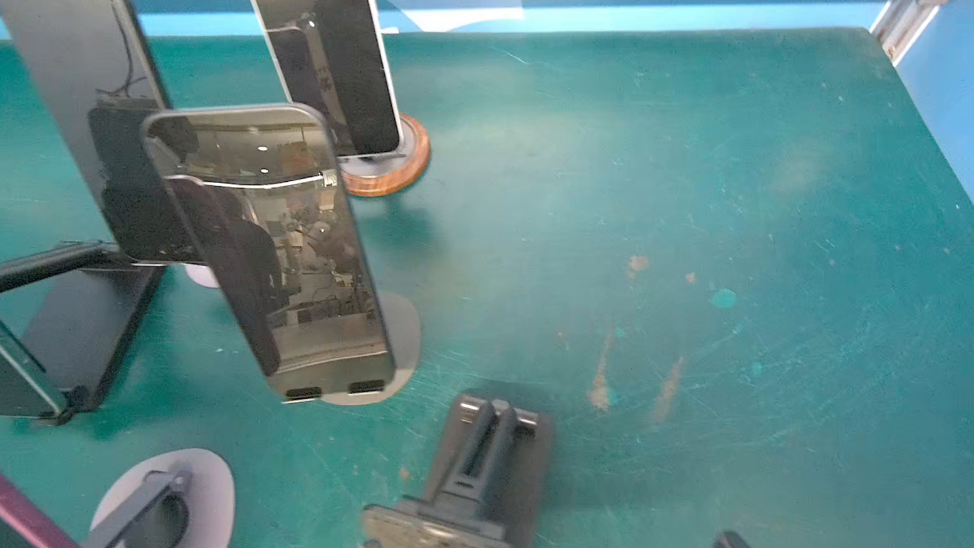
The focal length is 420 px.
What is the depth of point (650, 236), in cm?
34.3
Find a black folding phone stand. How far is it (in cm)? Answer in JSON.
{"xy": [43, 376], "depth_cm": 24.8}
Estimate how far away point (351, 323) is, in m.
0.23
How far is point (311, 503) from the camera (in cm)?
25.9
